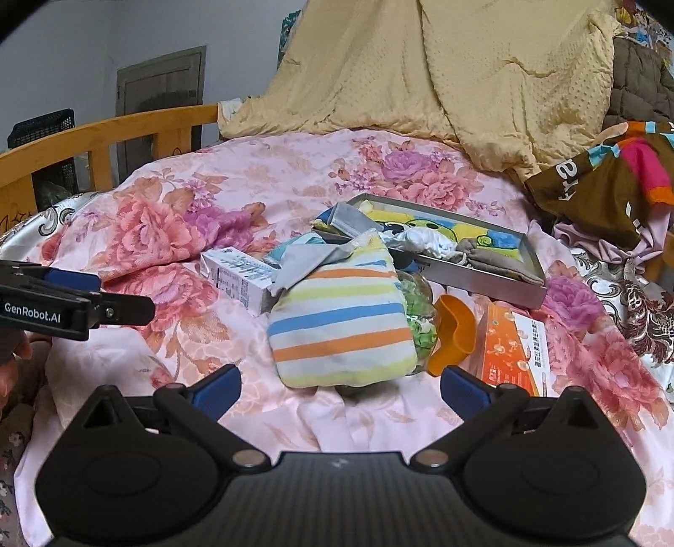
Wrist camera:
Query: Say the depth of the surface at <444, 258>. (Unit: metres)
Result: ~0.424m.
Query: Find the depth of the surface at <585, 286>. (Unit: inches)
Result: ~15.0in.
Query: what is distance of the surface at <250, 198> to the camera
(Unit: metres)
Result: ~0.501m.
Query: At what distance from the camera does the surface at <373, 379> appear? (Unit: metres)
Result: ~0.225m.
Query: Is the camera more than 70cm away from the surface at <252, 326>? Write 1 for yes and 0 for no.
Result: 0
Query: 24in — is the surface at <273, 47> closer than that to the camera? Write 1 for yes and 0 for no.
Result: 0
